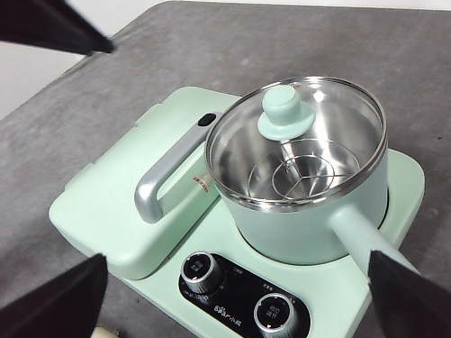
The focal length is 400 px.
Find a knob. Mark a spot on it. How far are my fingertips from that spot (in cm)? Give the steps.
Where the fingertips would meet: pixel (240, 265), depth ≈ 12.3 cm
Knob: pixel (201, 272), depth ≈ 36.4 cm
Ahead = object depth - fingertip depth = 36.4 - 12.3 = 24.1 cm
Right of the fingertips ≈ -3.4 cm
Down from the fingertips ≈ 6.4 cm
Distance = √(ahead² + right² + down²) = √(24.1² + (-3.4)² + 6.4²) = 25.2 cm
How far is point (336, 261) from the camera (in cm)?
35.5
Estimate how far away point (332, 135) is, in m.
0.36
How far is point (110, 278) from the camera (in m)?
0.48
